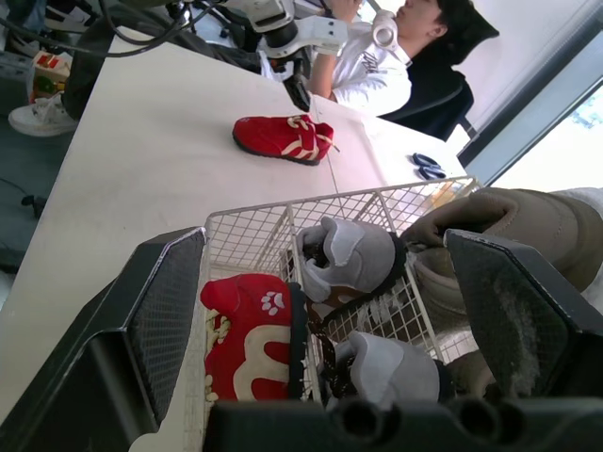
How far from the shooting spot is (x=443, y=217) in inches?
10.03

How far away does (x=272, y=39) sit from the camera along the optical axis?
440mm

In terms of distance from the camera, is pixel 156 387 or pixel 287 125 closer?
pixel 156 387

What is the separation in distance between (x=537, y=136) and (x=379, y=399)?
1186 mm

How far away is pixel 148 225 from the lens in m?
0.42

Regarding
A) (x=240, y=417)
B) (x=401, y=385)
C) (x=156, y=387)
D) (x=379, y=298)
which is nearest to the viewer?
(x=240, y=417)

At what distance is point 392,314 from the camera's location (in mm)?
283

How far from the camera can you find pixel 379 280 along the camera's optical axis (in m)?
0.28

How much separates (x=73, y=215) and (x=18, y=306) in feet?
0.37

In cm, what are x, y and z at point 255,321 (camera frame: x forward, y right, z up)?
(23.9, -3.2, -6.1)

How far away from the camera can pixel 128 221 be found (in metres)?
0.42

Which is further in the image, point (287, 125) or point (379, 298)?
point (287, 125)

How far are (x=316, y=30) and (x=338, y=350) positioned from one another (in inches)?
15.16

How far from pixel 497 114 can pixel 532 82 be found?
0.486 feet

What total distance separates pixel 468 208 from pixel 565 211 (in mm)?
52

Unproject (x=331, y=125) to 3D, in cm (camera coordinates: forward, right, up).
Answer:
(77.7, 5.6, 21.5)

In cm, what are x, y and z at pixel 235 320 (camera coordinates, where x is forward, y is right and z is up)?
(24.0, -4.6, -6.1)

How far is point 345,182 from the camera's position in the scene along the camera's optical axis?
0.66 metres

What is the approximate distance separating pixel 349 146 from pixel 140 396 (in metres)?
0.72

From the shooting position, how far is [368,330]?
0.30m

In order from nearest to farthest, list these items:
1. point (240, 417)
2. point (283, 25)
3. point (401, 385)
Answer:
1. point (240, 417)
2. point (401, 385)
3. point (283, 25)

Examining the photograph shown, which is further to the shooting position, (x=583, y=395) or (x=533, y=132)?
(x=533, y=132)

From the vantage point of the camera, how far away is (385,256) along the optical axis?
0.28 m
